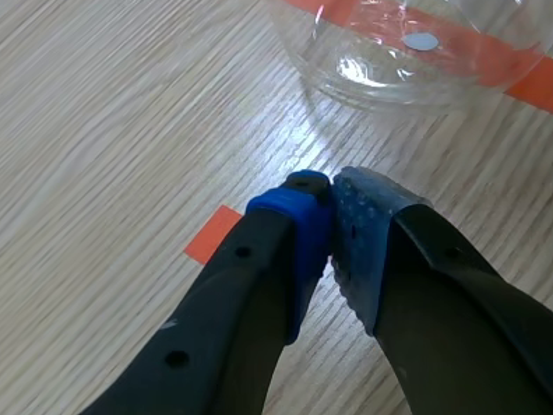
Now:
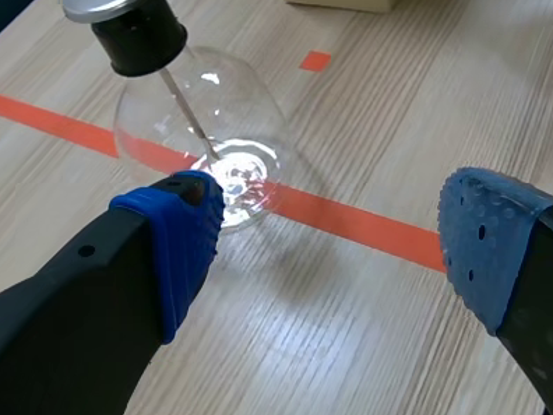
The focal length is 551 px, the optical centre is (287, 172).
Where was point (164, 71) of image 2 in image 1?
out of view
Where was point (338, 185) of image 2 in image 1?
out of view
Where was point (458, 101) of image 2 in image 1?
out of view
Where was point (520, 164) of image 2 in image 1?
out of view
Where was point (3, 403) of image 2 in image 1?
on the gripper
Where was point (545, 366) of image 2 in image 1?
on the gripper
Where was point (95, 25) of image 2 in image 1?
out of view
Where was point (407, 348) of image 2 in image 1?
out of view
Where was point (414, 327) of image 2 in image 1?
out of view
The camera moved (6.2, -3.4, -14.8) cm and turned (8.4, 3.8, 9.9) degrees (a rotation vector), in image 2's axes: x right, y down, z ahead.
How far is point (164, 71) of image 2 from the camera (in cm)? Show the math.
In image 1: out of view, so can't triangulate
Depth by eye ≈ 26.3 cm
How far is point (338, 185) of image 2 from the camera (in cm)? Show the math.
In image 1: out of view, so can't triangulate
Depth by eye ≈ 32.6 cm
